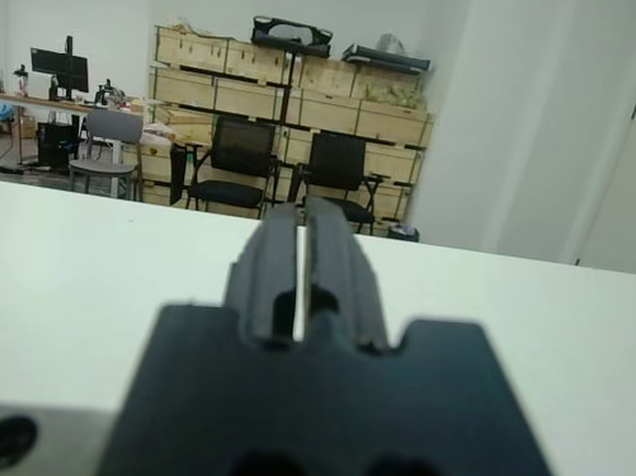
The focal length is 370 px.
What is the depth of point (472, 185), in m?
2.615
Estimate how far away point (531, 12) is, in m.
2.334
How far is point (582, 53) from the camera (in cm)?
230.4
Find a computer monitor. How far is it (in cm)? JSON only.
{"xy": [48, 62], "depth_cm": 296.5}
